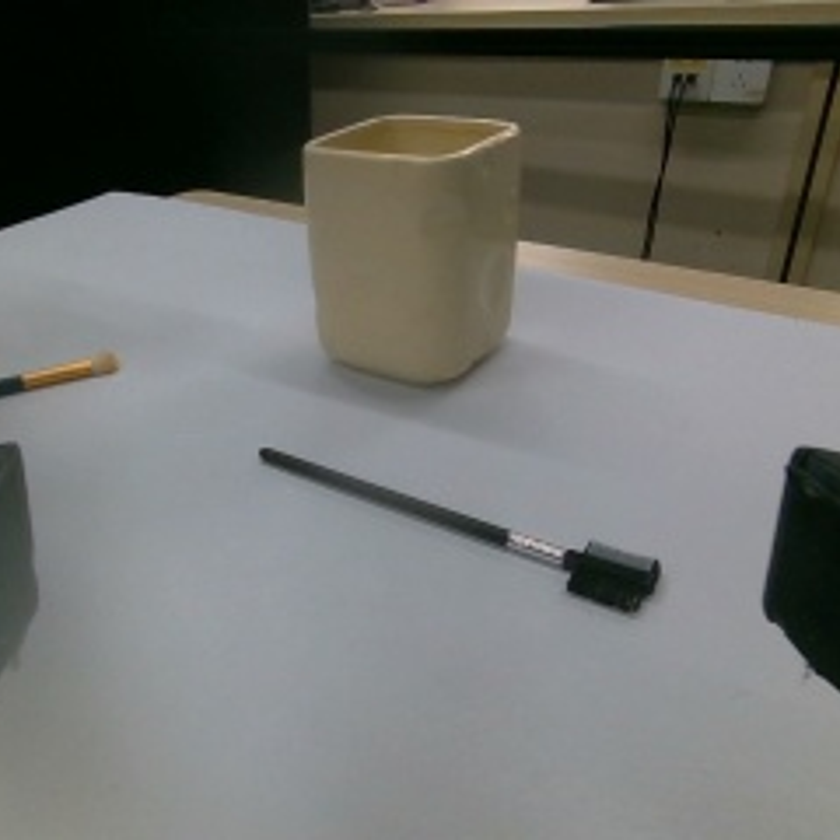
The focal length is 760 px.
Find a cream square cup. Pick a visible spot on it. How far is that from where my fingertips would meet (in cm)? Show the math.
Where the fingertips would meet: pixel (387, 462), depth ≈ 11.2 cm
Cream square cup: pixel (407, 173), depth ≈ 31.1 cm
Forward = object depth − fingertip depth = 31.1 − 11.2 = 19.9 cm
Right of the fingertips ≈ 2.4 cm
Down from the fingertips ≈ -10.7 cm
Straight-line distance = √(forward² + right² + down²) = √(19.9² + 2.4² + (-10.7)²) = 22.7 cm
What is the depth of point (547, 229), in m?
1.593
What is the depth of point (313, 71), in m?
1.747
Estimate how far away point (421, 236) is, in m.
0.322
